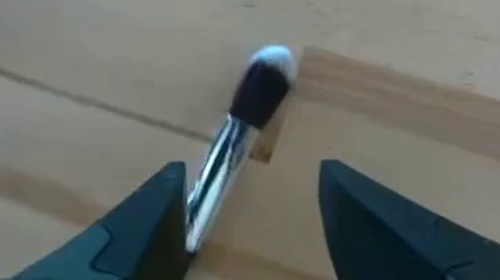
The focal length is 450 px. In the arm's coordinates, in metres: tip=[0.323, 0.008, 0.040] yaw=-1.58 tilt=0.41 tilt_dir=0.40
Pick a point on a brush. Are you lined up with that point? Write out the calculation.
Brush: at (268, 78)
Where the gripper would land: (273, 162)
Error right in the image ≈ -0.001 m
Error up in the image ≈ 0.029 m
Image right, in the arm's axes = (cos(yaw), sin(yaw)) = (cos(-1.58), sin(-1.58)) = (-0.009, -1.000)
Image up, in the arm's axes = (-sin(yaw), cos(yaw)) = (1.000, -0.009)
Move = error right × image right + error up × image up = -0.001 × (-0.009, -1.000) + 0.029 × (1.000, -0.009) = (0.029, 0.001) m
New position = tip + move = (0.323, 0.008) + (0.029, 0.001) = (0.352, 0.009) m
Length of the move = √(0.029² + 0.001²) = 0.029 m
Lined up (within 0.02 m)? 0.029 ≥ 0.02, so no
